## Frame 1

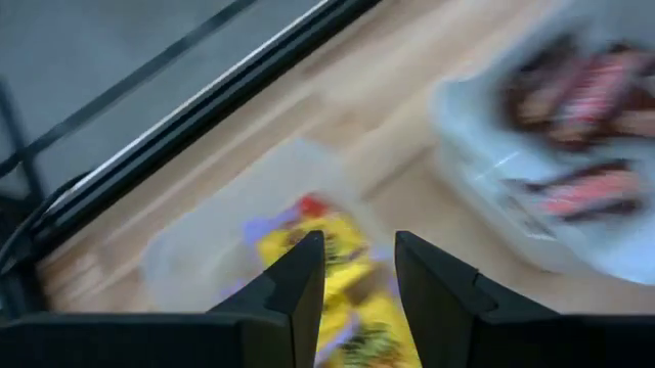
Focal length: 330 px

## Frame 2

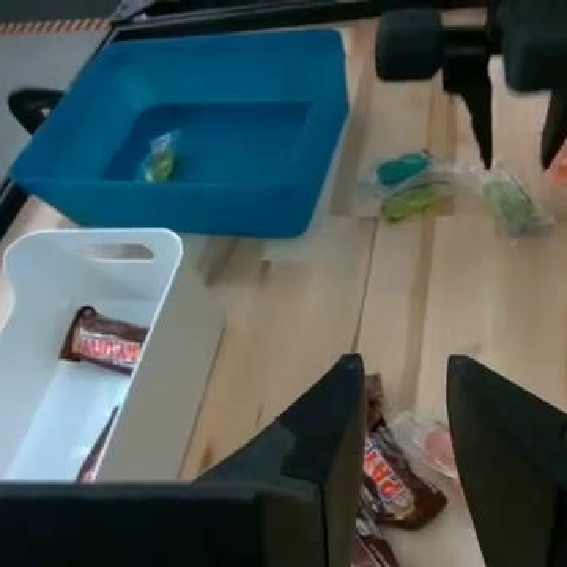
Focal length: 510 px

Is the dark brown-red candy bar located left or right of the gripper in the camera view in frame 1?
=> Right.
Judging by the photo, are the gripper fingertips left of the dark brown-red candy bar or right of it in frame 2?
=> Right.
